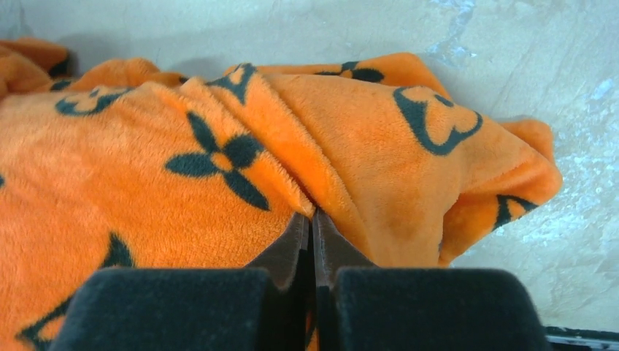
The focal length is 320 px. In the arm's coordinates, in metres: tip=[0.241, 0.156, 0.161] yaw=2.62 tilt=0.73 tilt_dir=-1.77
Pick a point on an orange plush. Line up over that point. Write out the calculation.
Orange plush: pixel (164, 166)
Where the gripper would land: (358, 164)
Offset right in the image ≈ -0.071 m
Offset up in the image ≈ 0.021 m
Image right, in the arm's axes = (cos(yaw), sin(yaw)) = (cos(2.62), sin(2.62)) = (-0.867, 0.498)
Image up, in the arm's axes = (-sin(yaw), cos(yaw)) = (-0.498, -0.867)
Move = offset right × image right + offset up × image up = -0.071 × (-0.867, 0.498) + 0.021 × (-0.498, -0.867) = (0.051, -0.054) m
Goal = tip + move = (0.241, 0.156) + (0.051, -0.054) = (0.292, 0.102) m
Distance to move = √(0.051² + (-0.054)²) = 0.074 m
Already lined up (within 0.02 m)? 0.074 ≥ 0.02, so no
